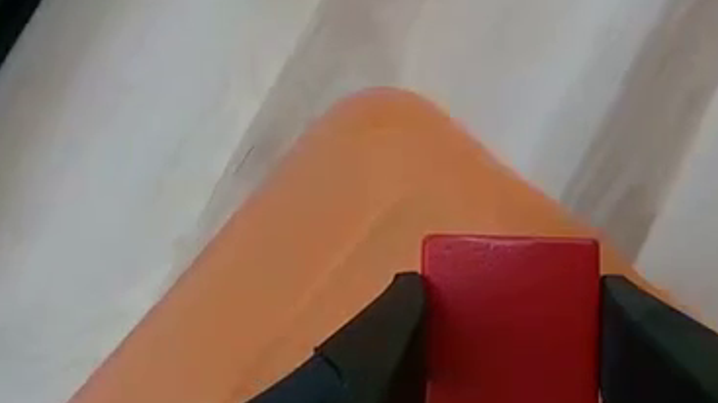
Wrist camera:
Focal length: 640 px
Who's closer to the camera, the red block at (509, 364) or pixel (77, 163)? The red block at (509, 364).
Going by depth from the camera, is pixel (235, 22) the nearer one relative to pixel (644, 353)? No.
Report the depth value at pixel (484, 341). Roughly 9.9 cm.
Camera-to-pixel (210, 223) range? Roughly 21.9 cm.
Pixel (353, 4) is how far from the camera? Roughly 22.0 cm.
